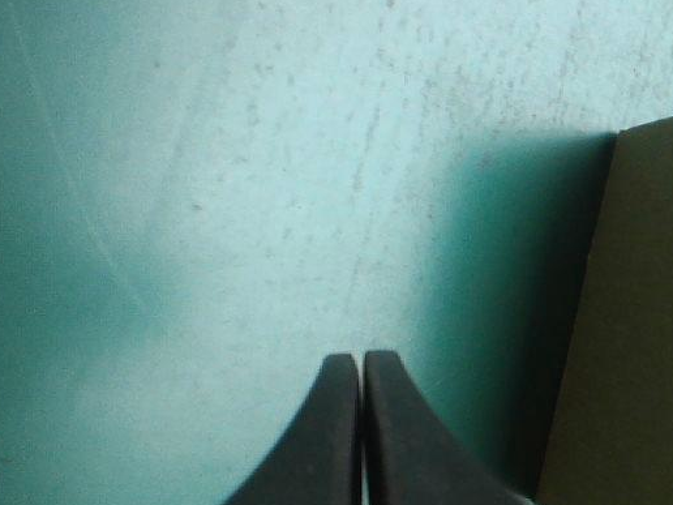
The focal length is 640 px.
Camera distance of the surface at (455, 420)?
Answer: About 28.4 cm
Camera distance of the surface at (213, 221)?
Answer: About 23.7 cm
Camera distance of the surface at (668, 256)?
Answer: About 25.9 cm
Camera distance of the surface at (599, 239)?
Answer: About 30.7 cm
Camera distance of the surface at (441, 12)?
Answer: About 27.2 cm
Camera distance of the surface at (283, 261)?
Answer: About 24.9 cm
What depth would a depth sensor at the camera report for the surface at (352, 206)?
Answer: About 26.0 cm
